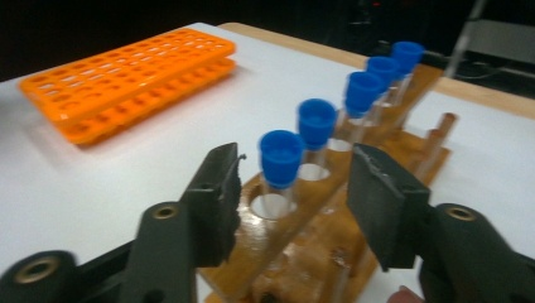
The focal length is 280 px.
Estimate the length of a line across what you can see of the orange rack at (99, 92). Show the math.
Real size ≈ 23.1 cm
Edge pixels: (44, 115), (232, 52)
Size in the image = √((232 − 44)² + (115 − 52)²) = 198 px
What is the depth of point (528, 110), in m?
0.360
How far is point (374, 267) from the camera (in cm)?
17.5
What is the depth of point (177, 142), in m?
0.301
